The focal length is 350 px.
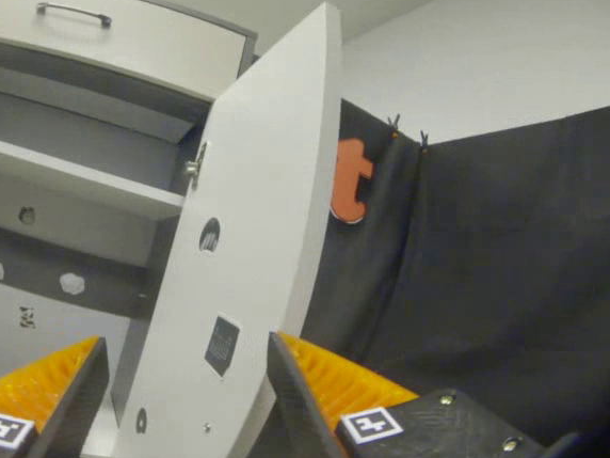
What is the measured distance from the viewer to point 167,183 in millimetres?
637

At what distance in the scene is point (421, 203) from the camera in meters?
1.114

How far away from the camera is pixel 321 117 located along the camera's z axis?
0.205 meters

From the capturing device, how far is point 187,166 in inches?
16.05

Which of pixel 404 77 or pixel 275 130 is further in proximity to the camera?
pixel 404 77

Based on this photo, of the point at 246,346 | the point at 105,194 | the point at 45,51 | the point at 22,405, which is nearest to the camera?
the point at 22,405

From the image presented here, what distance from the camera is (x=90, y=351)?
11.4cm

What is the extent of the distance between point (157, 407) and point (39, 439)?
0.922 ft

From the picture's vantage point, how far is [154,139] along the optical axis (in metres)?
0.623

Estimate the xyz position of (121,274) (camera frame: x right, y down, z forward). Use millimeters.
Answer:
(-346, 109, 586)

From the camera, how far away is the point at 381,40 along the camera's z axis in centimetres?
173.4

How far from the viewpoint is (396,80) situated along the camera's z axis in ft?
4.993

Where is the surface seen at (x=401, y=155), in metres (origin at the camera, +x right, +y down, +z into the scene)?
(0.348, -0.271, 1.143)

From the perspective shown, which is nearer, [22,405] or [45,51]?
[22,405]

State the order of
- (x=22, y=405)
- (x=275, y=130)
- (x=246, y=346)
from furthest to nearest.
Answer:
(x=275, y=130) > (x=246, y=346) > (x=22, y=405)

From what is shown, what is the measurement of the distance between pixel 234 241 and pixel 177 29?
39.6 centimetres

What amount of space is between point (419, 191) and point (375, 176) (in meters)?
0.195

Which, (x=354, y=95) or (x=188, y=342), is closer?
(x=188, y=342)

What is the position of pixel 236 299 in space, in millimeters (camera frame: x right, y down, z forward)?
(-45, 56, 231)

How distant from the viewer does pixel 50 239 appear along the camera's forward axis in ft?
1.668

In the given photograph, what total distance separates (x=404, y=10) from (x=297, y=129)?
2.020 m

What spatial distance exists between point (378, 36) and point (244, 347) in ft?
6.985

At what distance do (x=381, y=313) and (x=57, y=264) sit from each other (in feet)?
2.915
